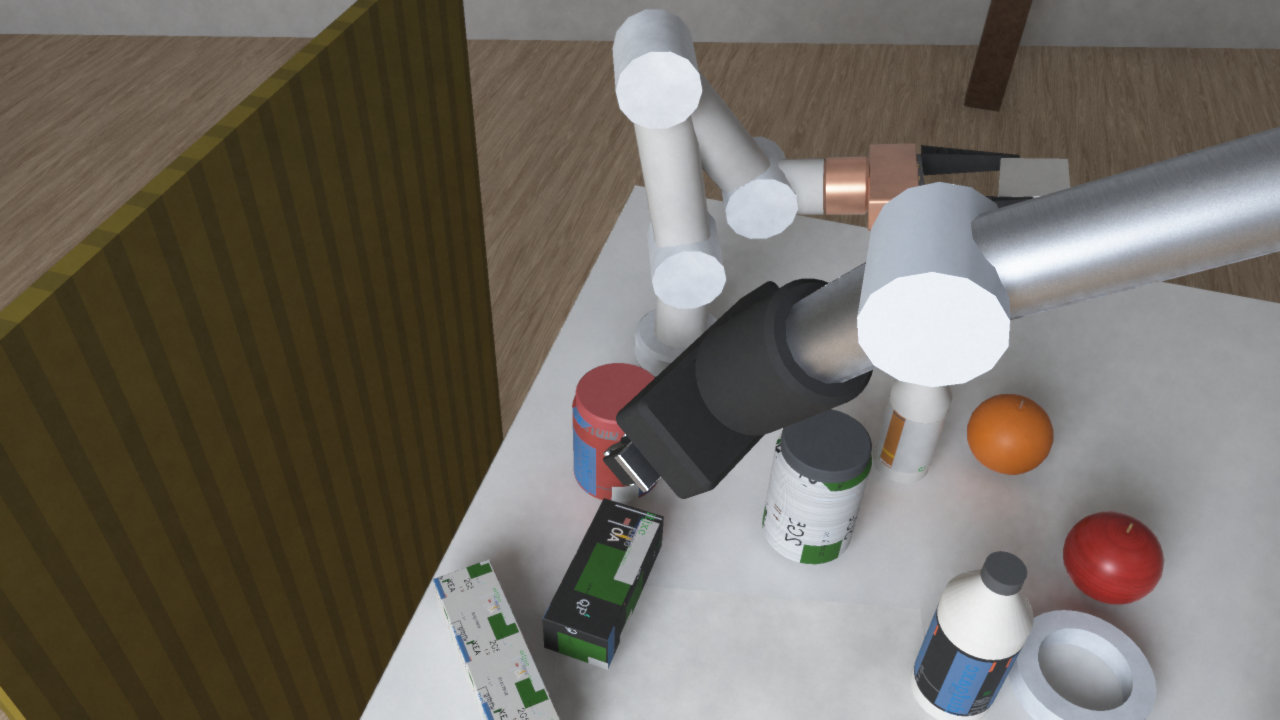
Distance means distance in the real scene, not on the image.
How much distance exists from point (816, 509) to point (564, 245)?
61.20 inches

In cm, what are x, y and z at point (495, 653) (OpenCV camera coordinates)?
(-11.6, 23.6, 82.9)

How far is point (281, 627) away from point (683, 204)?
0.667 meters

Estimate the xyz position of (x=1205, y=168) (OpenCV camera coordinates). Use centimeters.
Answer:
(18.5, -6.3, 33.7)

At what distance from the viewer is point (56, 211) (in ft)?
7.866

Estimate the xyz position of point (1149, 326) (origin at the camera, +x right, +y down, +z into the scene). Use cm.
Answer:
(60.0, -3.9, 121.3)

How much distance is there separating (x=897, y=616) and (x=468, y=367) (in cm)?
87.4

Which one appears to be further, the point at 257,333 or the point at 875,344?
the point at 257,333

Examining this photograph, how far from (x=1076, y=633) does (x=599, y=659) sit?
411 mm

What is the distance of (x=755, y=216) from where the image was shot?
1054 millimetres

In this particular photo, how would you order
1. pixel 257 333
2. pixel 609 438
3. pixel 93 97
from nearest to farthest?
1. pixel 609 438
2. pixel 257 333
3. pixel 93 97

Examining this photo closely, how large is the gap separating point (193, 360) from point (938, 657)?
675 millimetres

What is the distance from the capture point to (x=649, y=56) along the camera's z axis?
862 millimetres

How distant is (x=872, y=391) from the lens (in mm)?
1120

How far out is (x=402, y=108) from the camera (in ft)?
3.927

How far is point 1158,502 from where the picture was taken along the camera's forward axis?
40.05 inches

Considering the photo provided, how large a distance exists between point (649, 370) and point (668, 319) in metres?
0.067

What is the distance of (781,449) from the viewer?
89.3cm

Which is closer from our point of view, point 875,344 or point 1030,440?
point 875,344

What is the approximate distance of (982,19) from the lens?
10.177 ft

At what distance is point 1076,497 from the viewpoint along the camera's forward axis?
1.019 metres

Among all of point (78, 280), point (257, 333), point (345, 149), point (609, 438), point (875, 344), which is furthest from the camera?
point (345, 149)

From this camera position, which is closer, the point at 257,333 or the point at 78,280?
the point at 78,280
